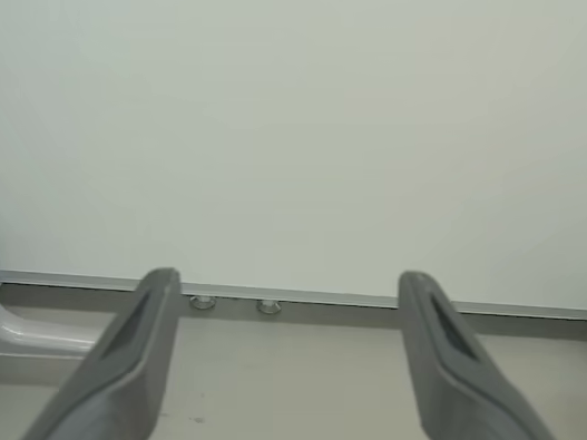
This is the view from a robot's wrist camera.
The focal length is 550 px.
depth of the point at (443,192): 27.9 inches
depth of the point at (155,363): 3.4 inches
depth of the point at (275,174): 26.5 inches
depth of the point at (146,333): 3.4 inches
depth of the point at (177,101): 24.1 inches
